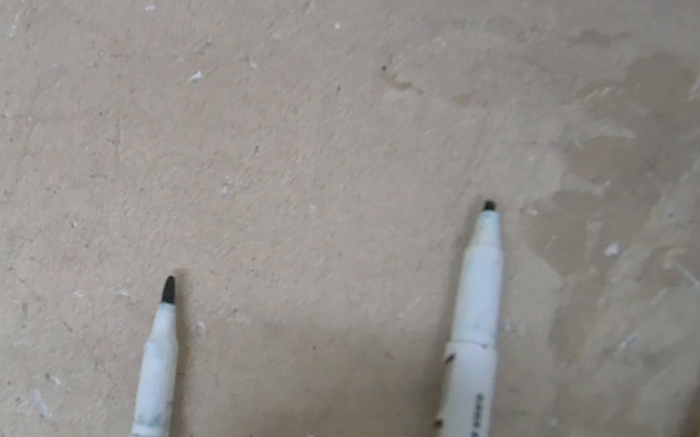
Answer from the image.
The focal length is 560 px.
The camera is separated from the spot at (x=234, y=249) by 0.139 m.
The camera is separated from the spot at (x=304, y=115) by 0.154 m.
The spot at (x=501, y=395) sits 0.134 m from the camera.
